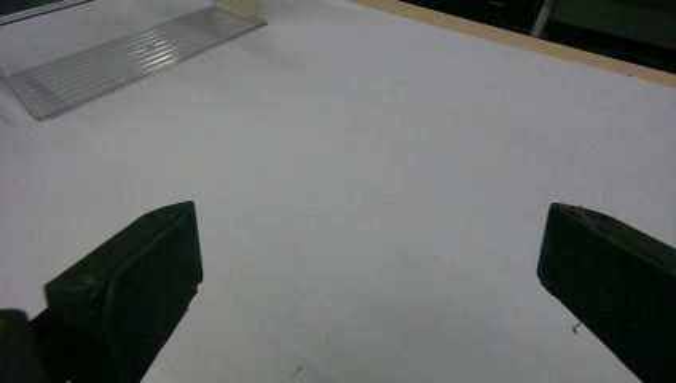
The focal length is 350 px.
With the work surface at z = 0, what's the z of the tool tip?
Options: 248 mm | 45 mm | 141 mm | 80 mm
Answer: 80 mm
